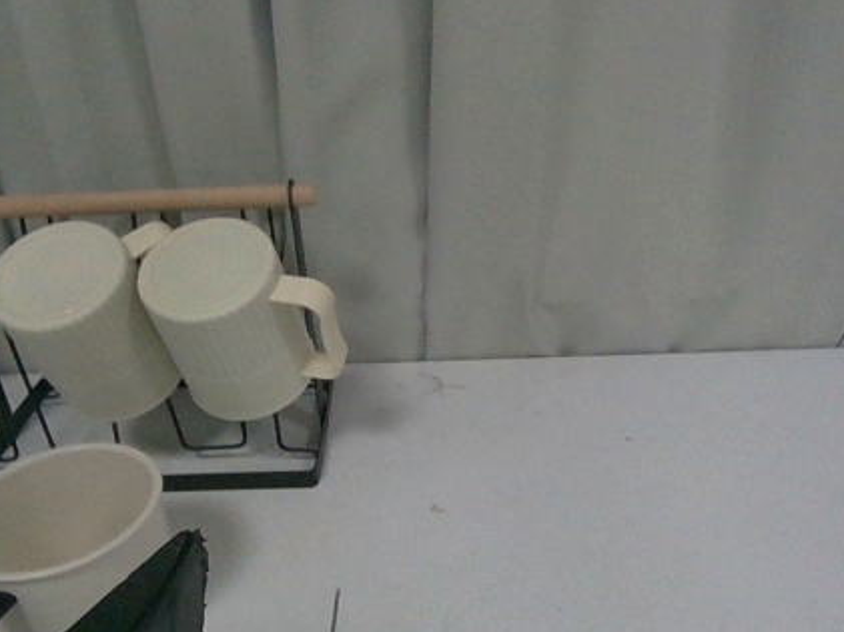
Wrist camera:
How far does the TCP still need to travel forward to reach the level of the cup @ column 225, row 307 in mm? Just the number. 289
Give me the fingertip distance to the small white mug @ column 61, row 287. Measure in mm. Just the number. 378
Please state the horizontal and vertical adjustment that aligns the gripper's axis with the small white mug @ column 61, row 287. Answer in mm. 203 to the left; 107 down
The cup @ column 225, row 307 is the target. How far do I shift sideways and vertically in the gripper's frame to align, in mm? 115 to the left; 113 down
